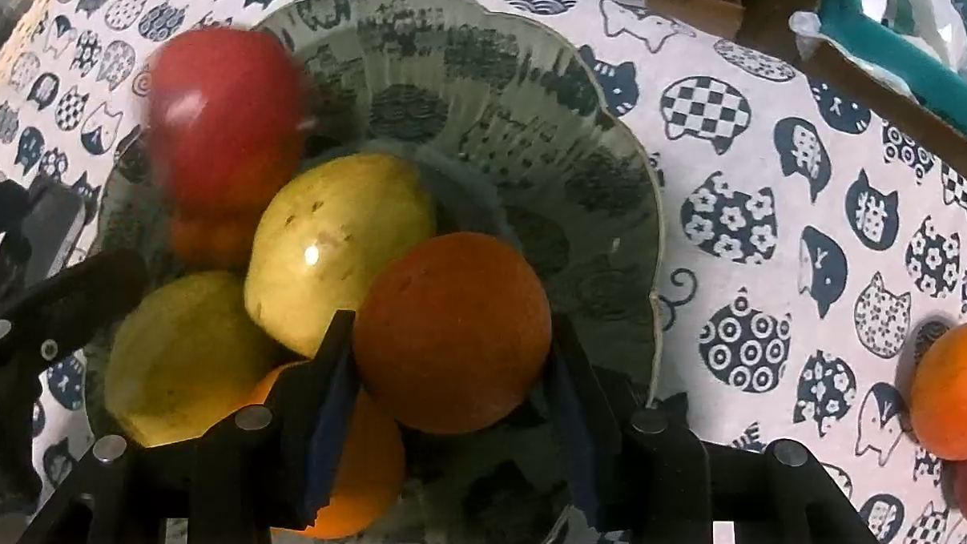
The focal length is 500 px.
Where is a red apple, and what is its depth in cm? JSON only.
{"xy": [223, 98], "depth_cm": 14.8}
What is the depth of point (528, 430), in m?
0.162
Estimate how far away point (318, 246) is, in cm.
14.9
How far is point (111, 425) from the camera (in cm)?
15.5
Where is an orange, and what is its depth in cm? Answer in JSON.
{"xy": [455, 320], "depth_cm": 9.5}
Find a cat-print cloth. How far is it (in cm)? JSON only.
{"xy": [824, 243], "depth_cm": 16.7}
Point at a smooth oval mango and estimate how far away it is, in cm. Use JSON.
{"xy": [352, 215], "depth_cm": 15.2}
